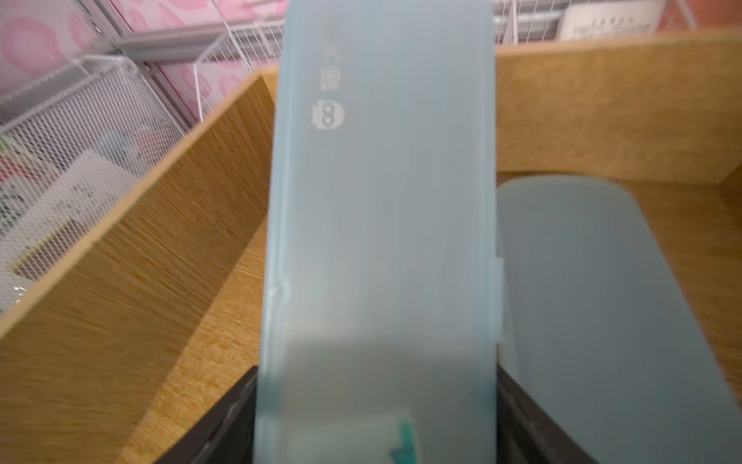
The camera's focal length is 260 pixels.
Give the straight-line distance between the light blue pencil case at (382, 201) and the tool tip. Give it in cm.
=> 6.3 cm
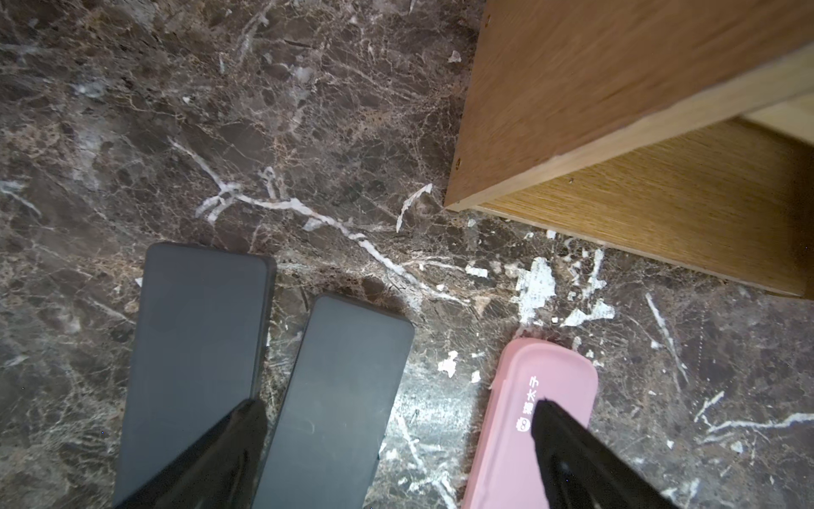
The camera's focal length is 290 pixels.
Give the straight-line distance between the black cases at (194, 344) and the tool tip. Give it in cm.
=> 13.8 cm
